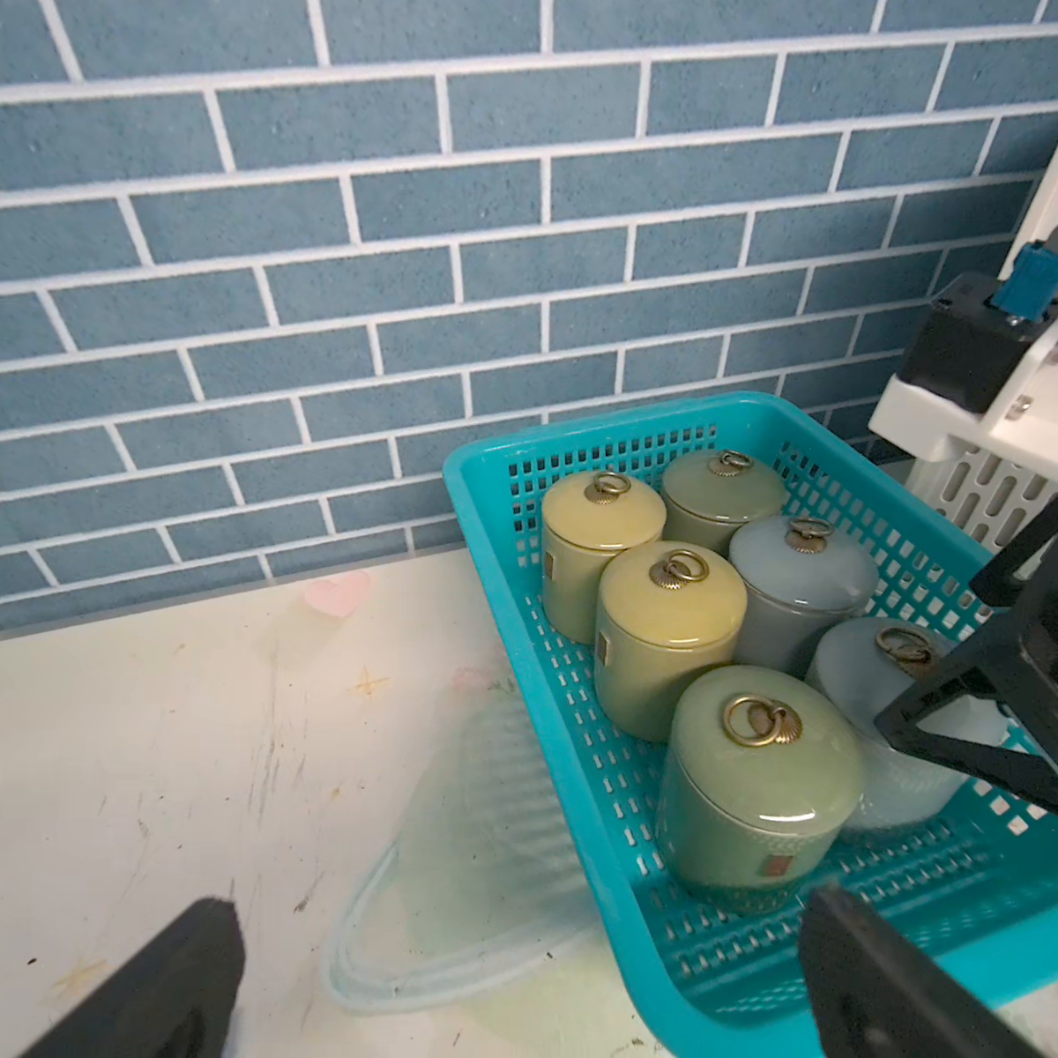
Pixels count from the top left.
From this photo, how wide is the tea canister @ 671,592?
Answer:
7.2 cm.
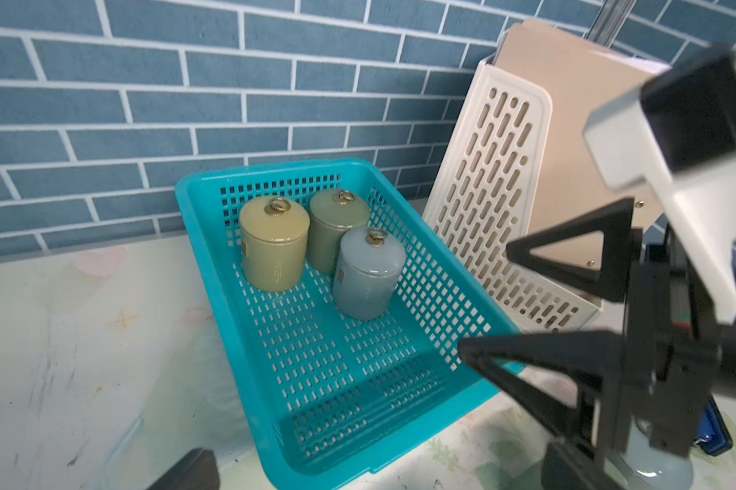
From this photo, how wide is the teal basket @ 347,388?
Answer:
25.5 cm.
